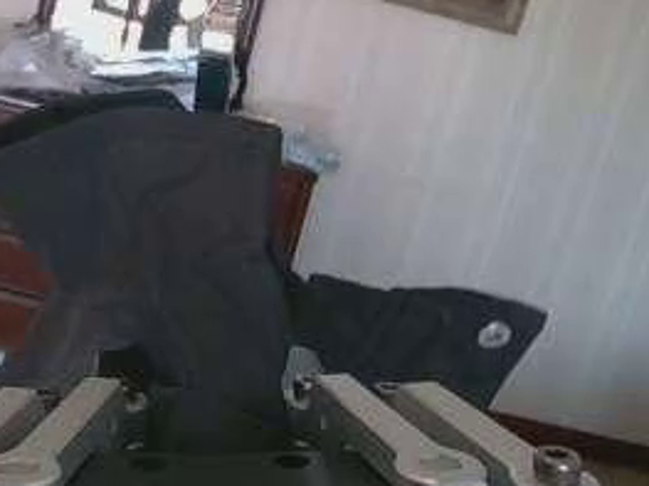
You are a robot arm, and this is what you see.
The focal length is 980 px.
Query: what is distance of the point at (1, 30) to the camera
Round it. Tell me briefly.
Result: The point at (1, 30) sits 2.7 m from the camera.
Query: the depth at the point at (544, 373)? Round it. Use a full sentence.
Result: The estimated depth of the point at (544, 373) from the camera is 3.7 m.
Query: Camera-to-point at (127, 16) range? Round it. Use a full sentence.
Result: The distance between the lens and the point at (127, 16) is 3.1 m.
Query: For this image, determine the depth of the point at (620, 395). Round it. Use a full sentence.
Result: The camera sees the point at (620, 395) at a depth of 3.8 m.
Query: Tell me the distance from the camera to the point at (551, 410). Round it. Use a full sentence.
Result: From the viewpoint of this photo, the point at (551, 410) is 3.8 m away.
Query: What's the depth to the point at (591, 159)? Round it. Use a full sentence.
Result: From the lens, the point at (591, 159) is about 3.5 m away.
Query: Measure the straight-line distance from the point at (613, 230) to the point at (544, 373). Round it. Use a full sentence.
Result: The distance from the point at (613, 230) to the point at (544, 373) is 0.6 m.
